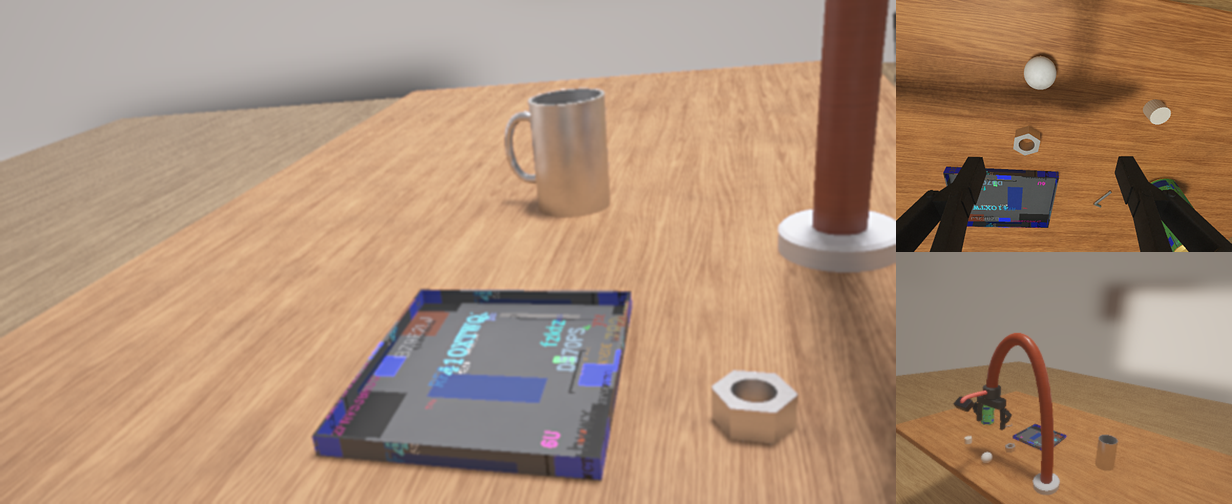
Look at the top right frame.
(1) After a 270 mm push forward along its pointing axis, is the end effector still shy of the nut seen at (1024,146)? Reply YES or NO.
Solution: NO
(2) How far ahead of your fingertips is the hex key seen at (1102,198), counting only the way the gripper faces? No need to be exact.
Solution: 149 mm
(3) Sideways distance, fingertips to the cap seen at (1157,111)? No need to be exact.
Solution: 149 mm right
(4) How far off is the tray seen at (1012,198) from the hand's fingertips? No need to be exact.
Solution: 288 mm
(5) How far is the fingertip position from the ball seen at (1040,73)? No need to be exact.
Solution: 113 mm
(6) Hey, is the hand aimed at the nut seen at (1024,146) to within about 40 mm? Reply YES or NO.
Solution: NO
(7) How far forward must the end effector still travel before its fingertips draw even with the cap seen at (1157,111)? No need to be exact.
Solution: 130 mm
